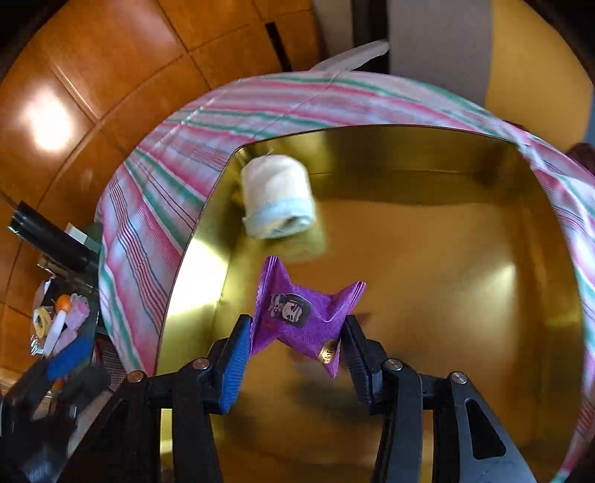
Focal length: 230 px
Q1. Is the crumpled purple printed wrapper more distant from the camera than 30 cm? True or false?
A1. false

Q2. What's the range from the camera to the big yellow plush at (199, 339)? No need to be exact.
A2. I can't spot any big yellow plush.

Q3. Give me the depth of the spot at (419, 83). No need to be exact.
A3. Close to 24 cm.

